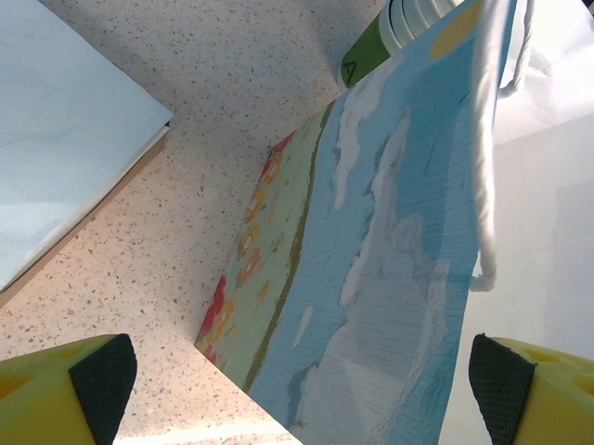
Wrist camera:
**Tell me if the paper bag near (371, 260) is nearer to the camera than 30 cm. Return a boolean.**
true

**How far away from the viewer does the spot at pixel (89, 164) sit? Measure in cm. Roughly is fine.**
I'd estimate 25 cm.

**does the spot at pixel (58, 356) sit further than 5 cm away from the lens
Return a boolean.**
true

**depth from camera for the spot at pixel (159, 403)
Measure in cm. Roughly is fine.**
That's 30 cm.

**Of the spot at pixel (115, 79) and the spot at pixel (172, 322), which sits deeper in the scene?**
The spot at pixel (172, 322), it's more distant.

